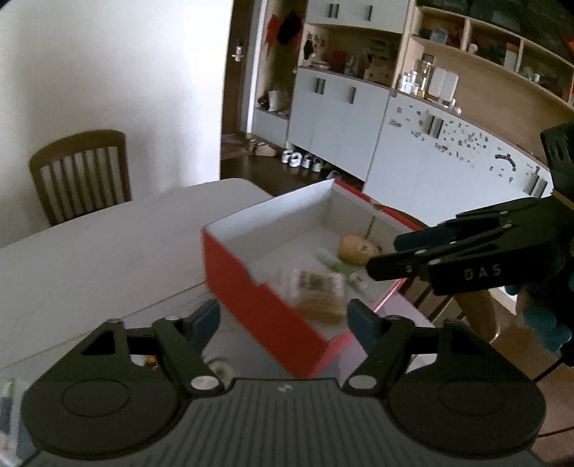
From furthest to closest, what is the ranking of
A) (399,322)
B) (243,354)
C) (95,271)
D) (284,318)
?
(95,271), (243,354), (284,318), (399,322)

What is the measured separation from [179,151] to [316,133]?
4.907 feet

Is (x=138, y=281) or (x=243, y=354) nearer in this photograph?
(x=243, y=354)

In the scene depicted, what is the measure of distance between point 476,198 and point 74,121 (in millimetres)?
2257

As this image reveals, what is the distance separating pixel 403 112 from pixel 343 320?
181.2cm

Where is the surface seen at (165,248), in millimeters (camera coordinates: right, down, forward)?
(-209, 15, 445)

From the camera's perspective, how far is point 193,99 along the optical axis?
3.564ft

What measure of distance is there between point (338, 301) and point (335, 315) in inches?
1.00

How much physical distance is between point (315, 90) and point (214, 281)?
2.296 meters

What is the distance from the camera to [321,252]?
486 millimetres

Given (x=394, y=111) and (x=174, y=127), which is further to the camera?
(x=394, y=111)

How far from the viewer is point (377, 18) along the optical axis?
55.32 inches

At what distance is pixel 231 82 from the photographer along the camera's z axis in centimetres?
266.3

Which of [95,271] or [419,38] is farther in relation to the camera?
[419,38]

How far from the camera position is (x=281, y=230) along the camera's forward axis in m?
0.459

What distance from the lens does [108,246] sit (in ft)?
1.376

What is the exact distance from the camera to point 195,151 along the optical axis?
1.267m

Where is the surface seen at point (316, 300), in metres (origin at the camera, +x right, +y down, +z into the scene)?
(0.042, 0.078, 0.341)

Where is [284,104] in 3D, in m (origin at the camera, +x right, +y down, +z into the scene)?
(0.007, -1.478, 2.686)

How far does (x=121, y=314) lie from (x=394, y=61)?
238.7cm

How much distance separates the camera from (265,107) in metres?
2.822

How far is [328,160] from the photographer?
234.9 centimetres

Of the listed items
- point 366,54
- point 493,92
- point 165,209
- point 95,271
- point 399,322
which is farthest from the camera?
point 366,54
